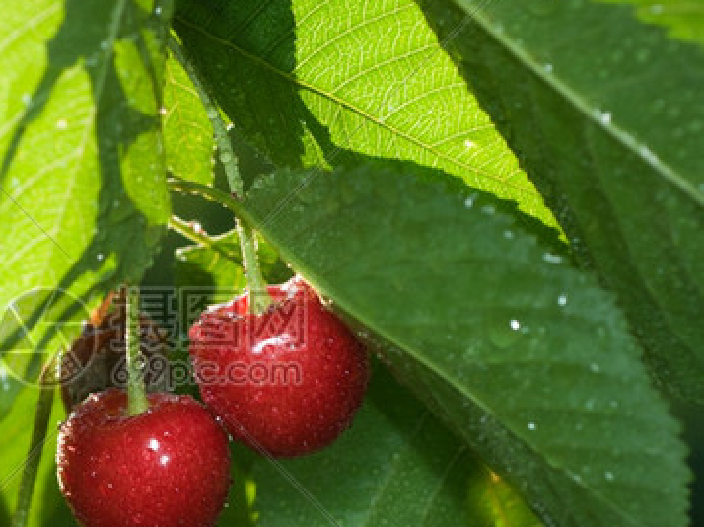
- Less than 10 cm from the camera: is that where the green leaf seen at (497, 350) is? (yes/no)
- no
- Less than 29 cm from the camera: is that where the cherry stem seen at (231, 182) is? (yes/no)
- yes
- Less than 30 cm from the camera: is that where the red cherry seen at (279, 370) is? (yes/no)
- yes
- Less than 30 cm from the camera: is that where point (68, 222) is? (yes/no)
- yes
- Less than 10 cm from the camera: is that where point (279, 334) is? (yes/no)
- no
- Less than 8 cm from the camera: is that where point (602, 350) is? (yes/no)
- no
